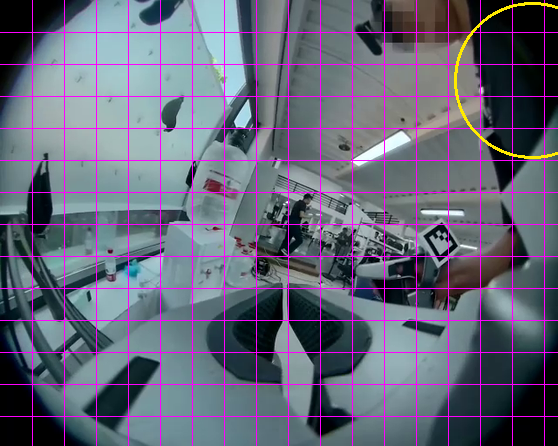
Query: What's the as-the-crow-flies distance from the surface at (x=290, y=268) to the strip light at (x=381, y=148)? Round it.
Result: 296 centimeters
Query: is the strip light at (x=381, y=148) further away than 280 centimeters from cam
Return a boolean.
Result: false
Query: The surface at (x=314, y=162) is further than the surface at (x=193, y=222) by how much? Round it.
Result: 291 centimeters
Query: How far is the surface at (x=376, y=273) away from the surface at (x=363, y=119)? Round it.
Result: 236 centimeters
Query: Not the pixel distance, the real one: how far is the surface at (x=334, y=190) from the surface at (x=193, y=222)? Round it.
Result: 554 centimeters
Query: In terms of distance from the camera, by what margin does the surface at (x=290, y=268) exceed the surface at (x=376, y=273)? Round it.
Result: 285 centimeters
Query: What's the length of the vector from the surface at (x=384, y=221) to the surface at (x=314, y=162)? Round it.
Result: 391 centimeters
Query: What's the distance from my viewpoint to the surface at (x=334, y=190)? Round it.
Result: 527 centimeters
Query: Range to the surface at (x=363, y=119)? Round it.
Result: 151 centimeters
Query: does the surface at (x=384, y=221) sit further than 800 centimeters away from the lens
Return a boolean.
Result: false
